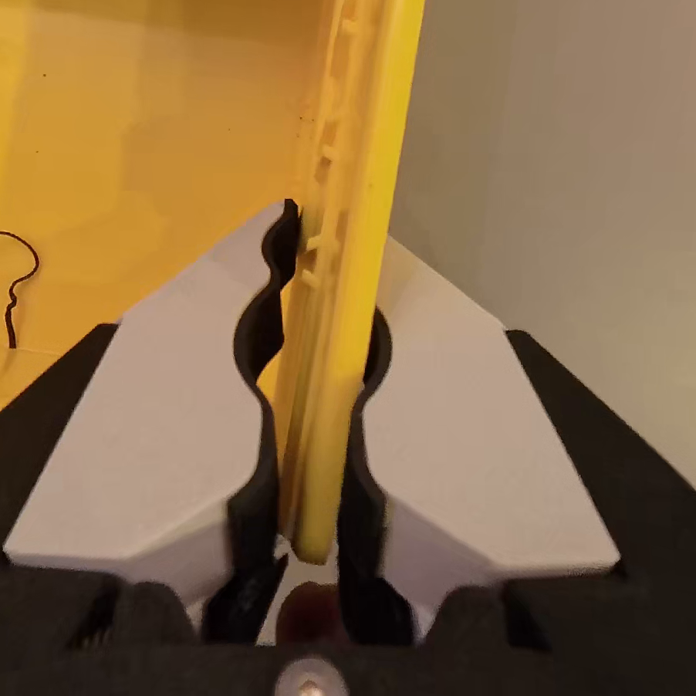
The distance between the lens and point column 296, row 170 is 18 cm.
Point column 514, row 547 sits 7 cm from the camera.
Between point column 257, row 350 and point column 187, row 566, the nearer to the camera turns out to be point column 187, row 566.
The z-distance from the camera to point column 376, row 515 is 7 cm.
